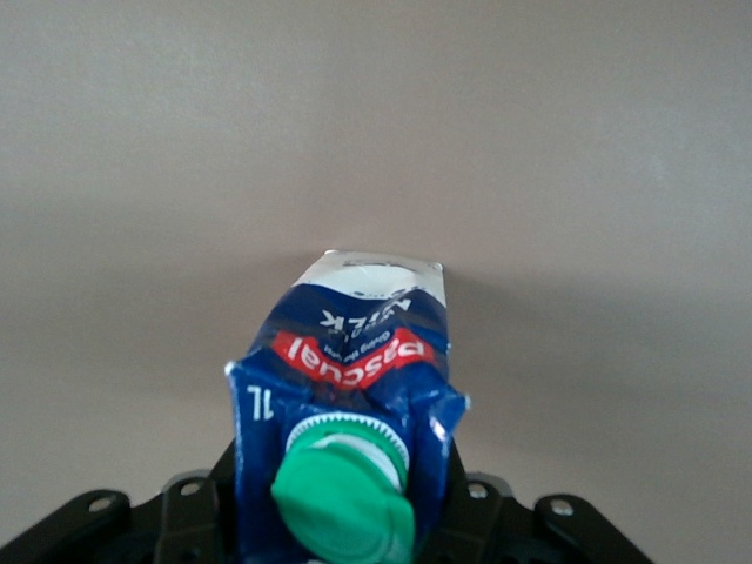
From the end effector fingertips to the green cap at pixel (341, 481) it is 6.6 centimeters.
